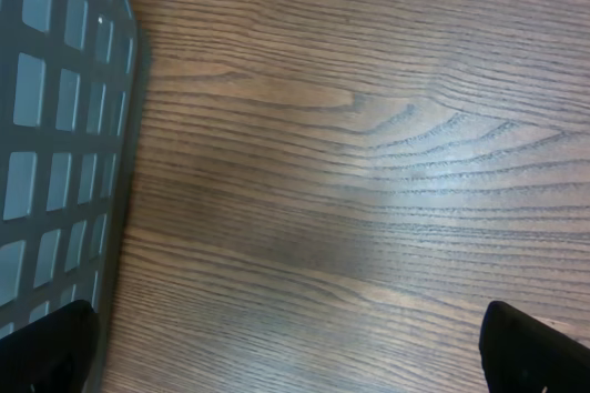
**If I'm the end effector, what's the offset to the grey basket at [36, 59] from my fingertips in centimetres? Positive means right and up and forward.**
-9.6, 5.8, 7.6

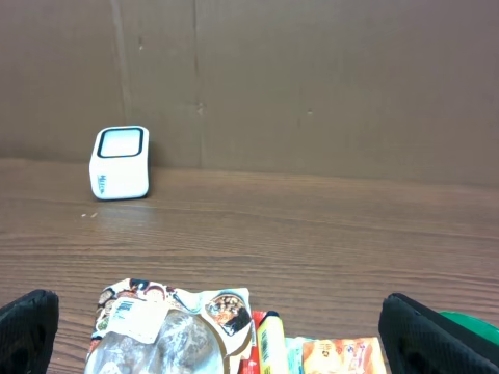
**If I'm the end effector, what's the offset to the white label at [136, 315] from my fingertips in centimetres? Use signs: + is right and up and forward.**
-7.2, -14.7, 14.1

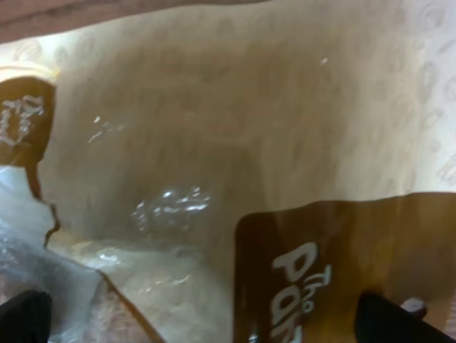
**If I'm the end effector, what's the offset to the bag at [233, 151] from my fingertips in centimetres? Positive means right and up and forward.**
0.7, 3.8, 1.3

